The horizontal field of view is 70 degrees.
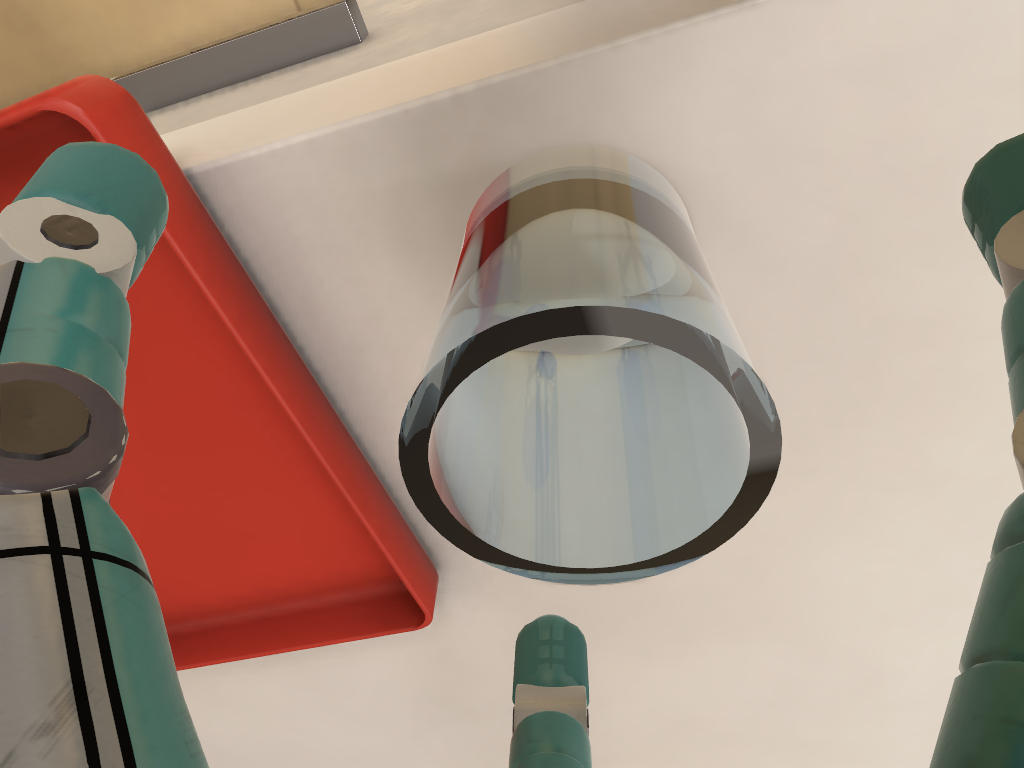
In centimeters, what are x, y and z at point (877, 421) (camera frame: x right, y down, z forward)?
(12.5, 1.3, 24.9)

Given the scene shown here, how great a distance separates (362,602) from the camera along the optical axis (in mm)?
313

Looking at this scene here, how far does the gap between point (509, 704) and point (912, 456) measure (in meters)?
0.230

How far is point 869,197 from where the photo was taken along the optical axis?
201mm

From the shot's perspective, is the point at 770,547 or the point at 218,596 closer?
the point at 770,547

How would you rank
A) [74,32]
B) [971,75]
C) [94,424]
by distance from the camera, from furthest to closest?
[74,32], [971,75], [94,424]

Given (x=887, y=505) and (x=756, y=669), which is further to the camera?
(x=756, y=669)

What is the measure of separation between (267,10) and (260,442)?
3.254 feet

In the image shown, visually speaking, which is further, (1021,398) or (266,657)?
(266,657)

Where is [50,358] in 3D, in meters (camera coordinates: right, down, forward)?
(-0.043, -0.002, 0.068)

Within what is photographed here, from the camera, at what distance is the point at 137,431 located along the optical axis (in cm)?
26.4

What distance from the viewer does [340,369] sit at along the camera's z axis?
246 millimetres

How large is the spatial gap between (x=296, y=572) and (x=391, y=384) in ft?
0.370

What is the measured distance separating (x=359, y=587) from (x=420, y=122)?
0.663 ft

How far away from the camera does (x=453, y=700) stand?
1.227 feet

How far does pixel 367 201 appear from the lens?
8.21 inches

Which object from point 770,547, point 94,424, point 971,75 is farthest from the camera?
point 770,547

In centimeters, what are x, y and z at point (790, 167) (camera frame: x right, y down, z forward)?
(7.5, -5.8, 19.7)

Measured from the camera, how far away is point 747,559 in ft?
0.970

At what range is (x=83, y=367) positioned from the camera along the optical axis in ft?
0.229

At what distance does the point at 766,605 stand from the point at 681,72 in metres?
0.227

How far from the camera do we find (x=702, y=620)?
0.322m

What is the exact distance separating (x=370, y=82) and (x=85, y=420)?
0.613 ft
